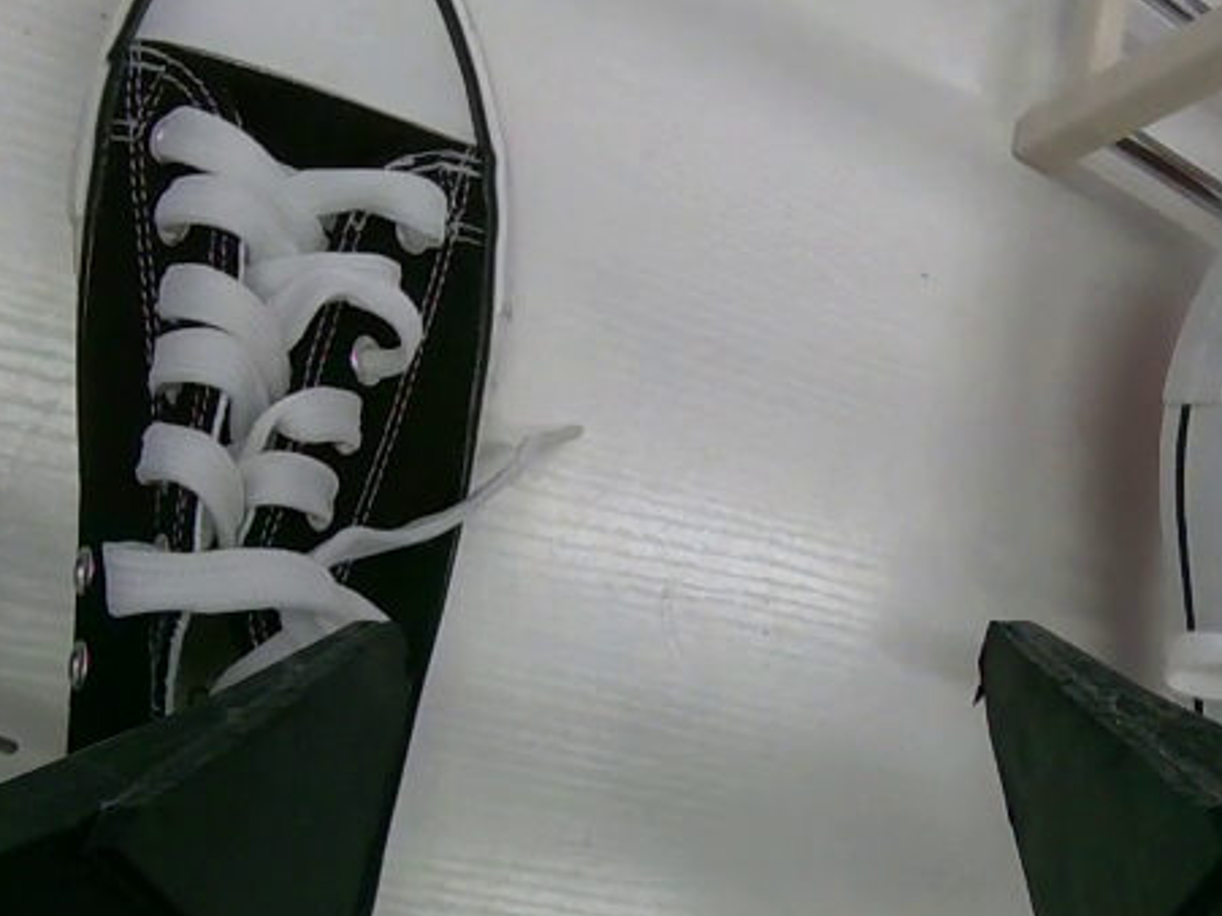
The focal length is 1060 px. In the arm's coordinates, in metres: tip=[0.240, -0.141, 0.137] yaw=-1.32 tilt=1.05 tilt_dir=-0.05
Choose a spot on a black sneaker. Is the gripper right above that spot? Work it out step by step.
Black sneaker: pixel (288, 193)
Spot straight below the gripper: (472, 633)
Gap right in the picture ≈ -0.050 m
Gap up in the picture ≈ 0.083 m
Picture right, in the arm's axes = (cos(yaw), sin(yaw)) = (cos(-1.32), sin(-1.32)) = (0.248, -0.969)
Picture up, in the arm's axes = (-sin(yaw), cos(yaw)) = (0.969, 0.248)
Move = gap right × picture right + gap up × picture up = -0.050 × (0.248, -0.969) + 0.083 × (0.969, 0.248) = (0.068, 0.069) m
Goal = tip + move = (0.240, -0.141) + (0.068, 0.069) = (0.308, -0.072) m
Length of the move = √(0.068² + 0.069²) = 0.097 m
Lined up (within 0.02 m)? 0.097 ≥ 0.02, so no
